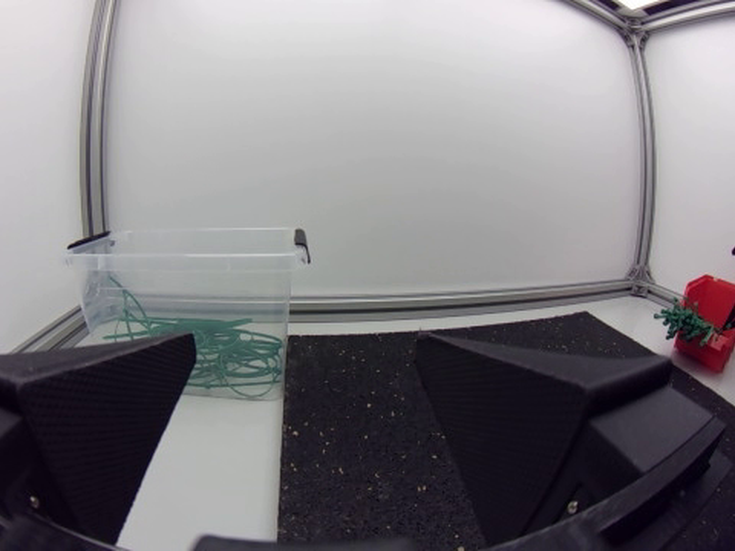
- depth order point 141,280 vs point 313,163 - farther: point 313,163
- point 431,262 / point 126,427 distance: 64.5 centimetres
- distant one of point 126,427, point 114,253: point 114,253
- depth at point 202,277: 30.2 centimetres
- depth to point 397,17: 53.4 centimetres
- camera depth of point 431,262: 67.6 centimetres
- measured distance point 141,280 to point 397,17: 63.0 centimetres
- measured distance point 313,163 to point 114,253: 36.5 centimetres
